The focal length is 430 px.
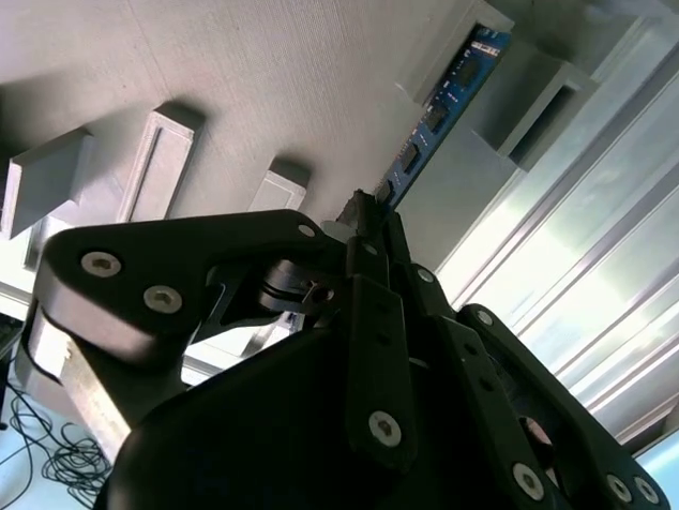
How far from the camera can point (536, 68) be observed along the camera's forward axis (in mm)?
147

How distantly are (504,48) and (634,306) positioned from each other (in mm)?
167

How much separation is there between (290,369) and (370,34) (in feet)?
0.41

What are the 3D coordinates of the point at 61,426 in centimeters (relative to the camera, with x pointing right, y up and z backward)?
(-92.9, -57.5, -140.7)

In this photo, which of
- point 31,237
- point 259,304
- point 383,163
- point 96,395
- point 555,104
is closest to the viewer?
point 96,395

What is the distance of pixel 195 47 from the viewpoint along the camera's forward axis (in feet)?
0.50

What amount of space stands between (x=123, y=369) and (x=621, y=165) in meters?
0.20

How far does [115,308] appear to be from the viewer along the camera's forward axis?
0.07 meters

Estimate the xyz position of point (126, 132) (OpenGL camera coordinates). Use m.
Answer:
(-0.086, 0.049, -0.169)

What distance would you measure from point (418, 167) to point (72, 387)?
115 mm

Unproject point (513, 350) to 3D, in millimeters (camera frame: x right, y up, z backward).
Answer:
(46, -26, -113)

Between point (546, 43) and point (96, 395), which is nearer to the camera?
point (96, 395)

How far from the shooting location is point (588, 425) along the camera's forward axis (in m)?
0.10

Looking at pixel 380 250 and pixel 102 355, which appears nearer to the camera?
pixel 102 355

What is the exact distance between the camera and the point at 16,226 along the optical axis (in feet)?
0.50

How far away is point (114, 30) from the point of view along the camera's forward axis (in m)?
0.15

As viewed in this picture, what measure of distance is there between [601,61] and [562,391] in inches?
4.87

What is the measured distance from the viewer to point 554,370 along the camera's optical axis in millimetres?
243

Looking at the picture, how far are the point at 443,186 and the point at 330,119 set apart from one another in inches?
2.19

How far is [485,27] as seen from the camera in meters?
0.13

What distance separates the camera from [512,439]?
0.248 feet

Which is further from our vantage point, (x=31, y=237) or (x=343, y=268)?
(x=31, y=237)

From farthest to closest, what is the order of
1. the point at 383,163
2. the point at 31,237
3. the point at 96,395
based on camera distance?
the point at 31,237 → the point at 383,163 → the point at 96,395
